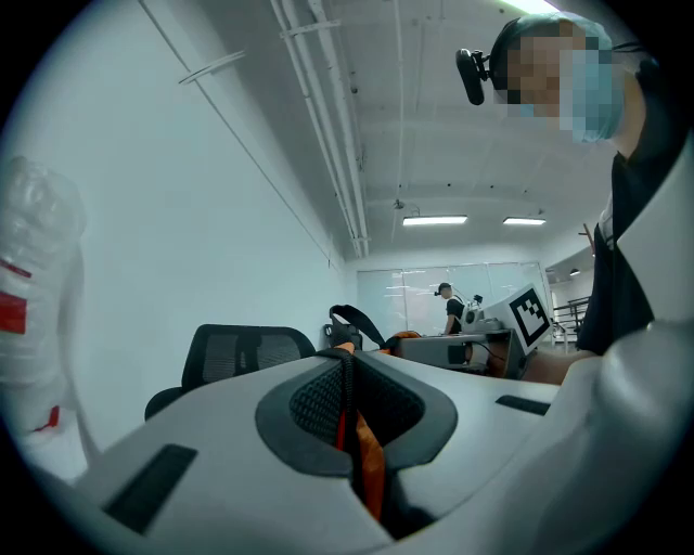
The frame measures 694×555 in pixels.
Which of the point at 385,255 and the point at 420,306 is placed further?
the point at 385,255

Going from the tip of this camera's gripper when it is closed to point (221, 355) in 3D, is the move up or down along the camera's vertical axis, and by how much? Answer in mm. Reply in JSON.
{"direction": "down", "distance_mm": 141}

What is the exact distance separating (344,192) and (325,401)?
2246 millimetres

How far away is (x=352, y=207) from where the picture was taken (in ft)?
7.781

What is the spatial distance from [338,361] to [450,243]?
14.874 feet

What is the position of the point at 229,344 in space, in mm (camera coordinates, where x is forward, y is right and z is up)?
(350, -303, -180)

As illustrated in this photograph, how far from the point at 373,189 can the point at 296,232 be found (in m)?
2.497

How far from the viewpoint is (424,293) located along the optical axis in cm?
349.4

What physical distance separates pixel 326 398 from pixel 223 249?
92.5cm

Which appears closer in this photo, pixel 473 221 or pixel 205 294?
pixel 205 294

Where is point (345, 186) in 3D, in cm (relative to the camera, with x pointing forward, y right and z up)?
(192.7, -2.8, 110.3)

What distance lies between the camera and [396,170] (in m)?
2.832

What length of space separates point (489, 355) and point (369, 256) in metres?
3.864

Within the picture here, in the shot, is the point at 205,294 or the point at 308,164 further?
the point at 308,164

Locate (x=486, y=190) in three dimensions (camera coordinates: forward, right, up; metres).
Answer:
(2.877, 3.200, 1.946)

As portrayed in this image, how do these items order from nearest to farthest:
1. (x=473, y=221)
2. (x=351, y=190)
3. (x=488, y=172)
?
(x=351, y=190) < (x=488, y=172) < (x=473, y=221)

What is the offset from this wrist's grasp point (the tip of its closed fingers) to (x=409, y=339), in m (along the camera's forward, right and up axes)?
(0.057, 0.060, -0.019)

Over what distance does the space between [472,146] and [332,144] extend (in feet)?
8.936

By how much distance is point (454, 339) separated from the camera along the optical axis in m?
0.144

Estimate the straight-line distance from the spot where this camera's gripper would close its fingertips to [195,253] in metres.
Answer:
0.820

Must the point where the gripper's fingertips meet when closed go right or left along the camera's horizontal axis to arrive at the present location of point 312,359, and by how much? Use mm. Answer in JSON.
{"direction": "left", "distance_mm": 30}

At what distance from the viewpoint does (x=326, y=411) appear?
70 millimetres

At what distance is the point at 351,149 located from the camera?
1.427m

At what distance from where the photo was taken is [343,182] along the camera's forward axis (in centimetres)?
185.1

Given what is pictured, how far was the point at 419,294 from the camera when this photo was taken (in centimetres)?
350.2

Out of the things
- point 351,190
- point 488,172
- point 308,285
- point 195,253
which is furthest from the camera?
point 488,172

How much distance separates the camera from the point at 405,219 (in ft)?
9.180
